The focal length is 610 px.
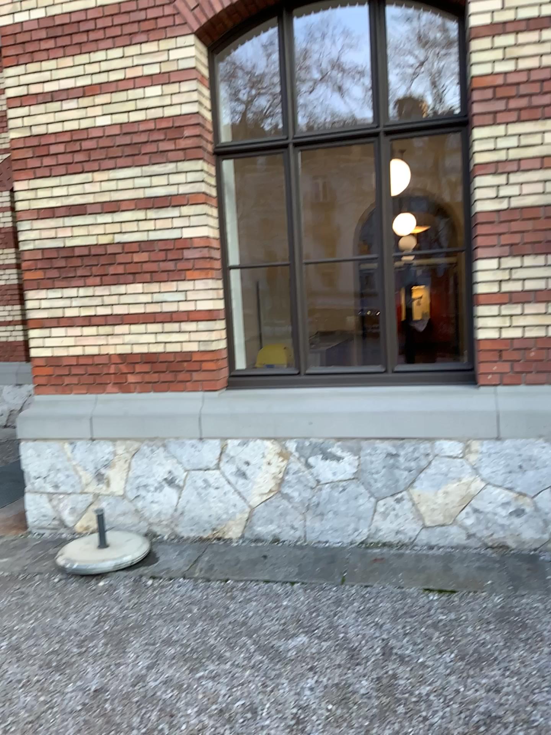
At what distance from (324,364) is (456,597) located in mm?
1720

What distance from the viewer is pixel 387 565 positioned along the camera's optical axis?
362 cm

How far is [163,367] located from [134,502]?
3.21 feet

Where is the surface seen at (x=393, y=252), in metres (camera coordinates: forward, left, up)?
(4.10, -0.80, 0.72)

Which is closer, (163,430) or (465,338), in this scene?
(465,338)

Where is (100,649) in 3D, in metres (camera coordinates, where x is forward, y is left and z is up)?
(2.94, 0.84, -1.40)

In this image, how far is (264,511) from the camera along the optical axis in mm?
4078

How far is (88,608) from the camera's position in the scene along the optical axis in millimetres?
3348

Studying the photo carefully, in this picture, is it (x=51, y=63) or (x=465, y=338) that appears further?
(x=51, y=63)

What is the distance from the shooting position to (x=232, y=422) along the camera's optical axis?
4074 millimetres

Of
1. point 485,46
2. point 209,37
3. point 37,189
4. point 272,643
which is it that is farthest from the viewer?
point 37,189

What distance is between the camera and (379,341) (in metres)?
4.17

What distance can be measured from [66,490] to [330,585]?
2.09 m

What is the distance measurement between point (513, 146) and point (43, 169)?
3.14m

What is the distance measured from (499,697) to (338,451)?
1751 millimetres

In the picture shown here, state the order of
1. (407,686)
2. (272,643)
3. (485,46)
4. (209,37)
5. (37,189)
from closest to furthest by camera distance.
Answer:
1. (407,686)
2. (272,643)
3. (485,46)
4. (209,37)
5. (37,189)

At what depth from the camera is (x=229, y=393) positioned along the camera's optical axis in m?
4.15

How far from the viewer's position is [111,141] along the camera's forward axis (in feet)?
13.7

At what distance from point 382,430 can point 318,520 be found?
74 centimetres

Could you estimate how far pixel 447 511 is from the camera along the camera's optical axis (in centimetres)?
381

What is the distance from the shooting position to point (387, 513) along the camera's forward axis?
389 centimetres

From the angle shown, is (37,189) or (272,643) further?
(37,189)

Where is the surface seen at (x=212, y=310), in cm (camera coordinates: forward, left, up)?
(423, 43, 34)
